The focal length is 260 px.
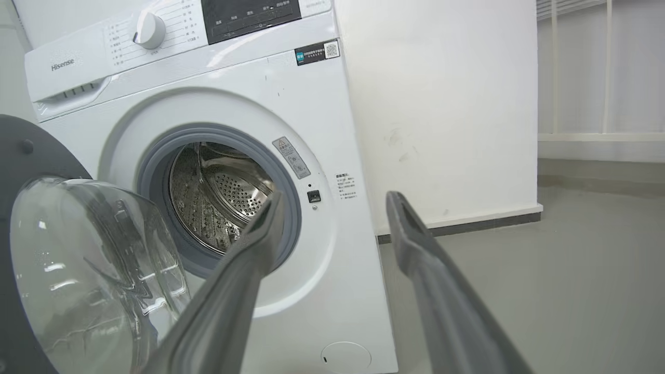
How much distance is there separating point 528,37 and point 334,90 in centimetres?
87.5

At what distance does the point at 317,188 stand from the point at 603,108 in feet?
4.917

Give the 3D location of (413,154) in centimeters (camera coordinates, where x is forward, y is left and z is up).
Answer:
(100.4, -32.8, 11.8)

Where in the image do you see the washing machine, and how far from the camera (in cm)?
(322, 130), 42.1 cm

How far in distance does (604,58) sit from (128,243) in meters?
1.762

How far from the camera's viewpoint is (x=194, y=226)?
644mm

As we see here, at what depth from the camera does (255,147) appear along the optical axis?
1.512 ft

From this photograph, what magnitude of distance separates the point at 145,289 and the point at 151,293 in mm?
12

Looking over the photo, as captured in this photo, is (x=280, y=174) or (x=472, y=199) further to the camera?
(x=472, y=199)

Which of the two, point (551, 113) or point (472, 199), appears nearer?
point (472, 199)

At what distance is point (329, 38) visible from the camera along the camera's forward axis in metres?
0.383

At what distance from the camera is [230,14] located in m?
0.401

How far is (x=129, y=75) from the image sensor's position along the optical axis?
1.441ft

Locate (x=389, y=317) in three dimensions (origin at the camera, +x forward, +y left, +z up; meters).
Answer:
(0.540, -0.127, -0.282)

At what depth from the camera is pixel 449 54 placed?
0.882 metres

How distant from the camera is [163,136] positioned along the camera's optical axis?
0.477 meters

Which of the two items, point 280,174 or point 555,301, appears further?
point 555,301

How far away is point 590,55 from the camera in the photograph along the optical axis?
1.073m
